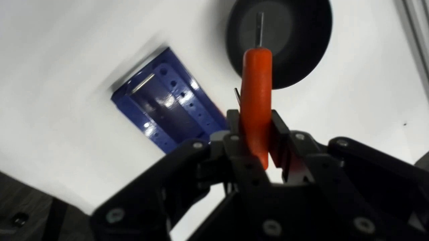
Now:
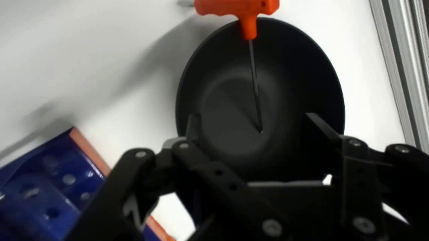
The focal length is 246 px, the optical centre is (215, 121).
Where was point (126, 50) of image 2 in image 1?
[190, 10]
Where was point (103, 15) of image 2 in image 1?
out of view
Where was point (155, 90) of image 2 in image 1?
[210, 34]
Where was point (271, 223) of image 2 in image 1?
on the gripper
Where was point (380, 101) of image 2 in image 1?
[382, 17]
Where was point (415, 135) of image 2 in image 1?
[415, 41]
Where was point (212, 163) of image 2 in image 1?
on the gripper
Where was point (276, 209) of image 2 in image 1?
on the gripper
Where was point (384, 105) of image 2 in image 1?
[385, 20]
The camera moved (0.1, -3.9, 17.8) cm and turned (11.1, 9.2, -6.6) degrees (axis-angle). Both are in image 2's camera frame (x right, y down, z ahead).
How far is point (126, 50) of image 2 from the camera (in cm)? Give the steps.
Match in image 1: (190, 10)
Lens distortion: small
With the camera's turn undone = (190, 10) rotated by (-11.1, -9.2, 6.6) degrees = (162, 57)
Parallax in x = 162 - 126 = 36 px
Pixels from centre = 162 - 215 = -53 px
Depth = (focal length * move right - pixels from centre * move ahead) / parallax = (246 * 0.1 - (-53) * 17.8) / 36 = (24.6 - (-943.4)) / 36 = 968 / 36 = 26.9 cm
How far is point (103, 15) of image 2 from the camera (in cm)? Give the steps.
Match in image 1: out of view, so can't triangulate
Estimated depth ≈ 25.2 cm
